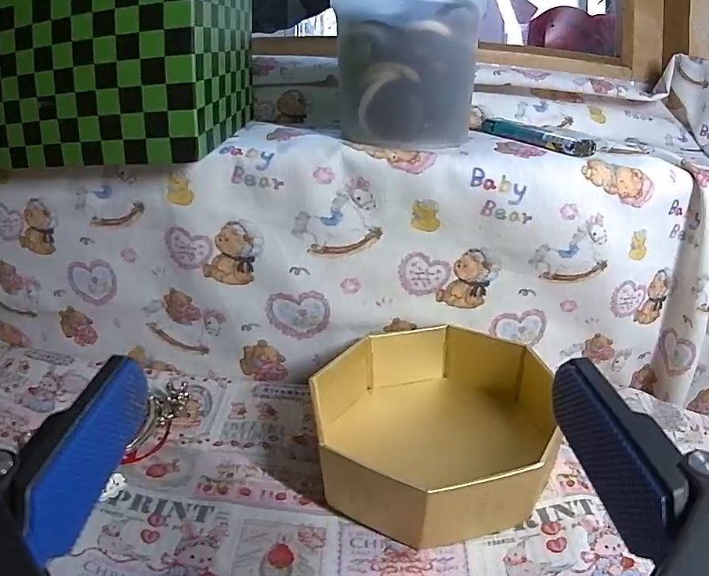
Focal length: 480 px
line length pixel column 267, row 388 to pixel column 112, row 146 (mm)	165
farther from camera (pixel column 67, row 478 vs pixel column 494, row 174)	pixel column 494, row 174
pixel column 267, row 388 distance from viewpoint (mm)	285
farther from lens, pixel column 112, row 146 or pixel column 421, row 495	pixel column 112, row 146
depth at pixel column 449, row 338 (mm)	281
pixel column 450, row 385 depth value (mm)	286
